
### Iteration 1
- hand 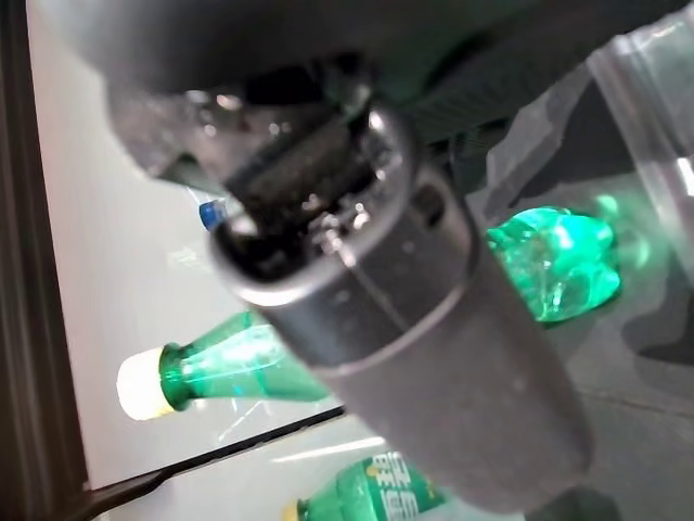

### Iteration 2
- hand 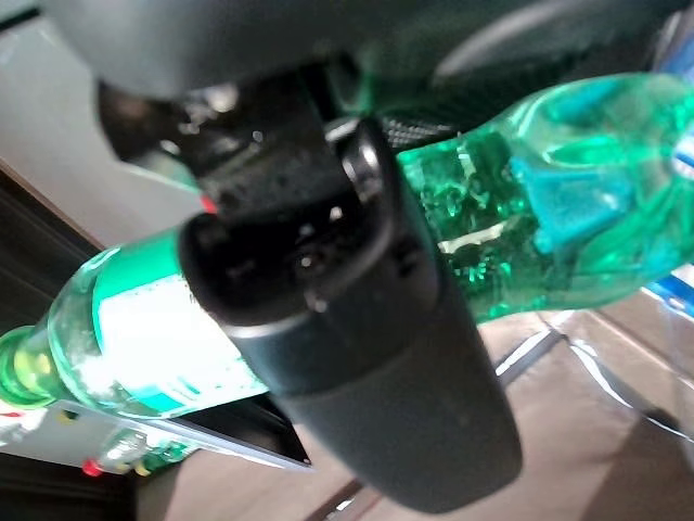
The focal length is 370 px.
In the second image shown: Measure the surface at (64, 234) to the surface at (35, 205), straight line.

About 8.2 cm.

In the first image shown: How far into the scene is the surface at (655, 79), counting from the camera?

Its depth is about 29.9 cm.

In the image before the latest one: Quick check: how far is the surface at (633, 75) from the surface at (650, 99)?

It comes to 2.5 cm.

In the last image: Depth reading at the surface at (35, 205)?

Looks like 83.4 cm.

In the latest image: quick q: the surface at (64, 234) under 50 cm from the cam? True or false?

false

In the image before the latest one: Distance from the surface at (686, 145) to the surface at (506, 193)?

That's roughly 14.1 cm.

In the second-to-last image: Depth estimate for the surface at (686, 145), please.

The depth is 28.6 cm.

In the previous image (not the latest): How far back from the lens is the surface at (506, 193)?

Close to 40.1 cm.

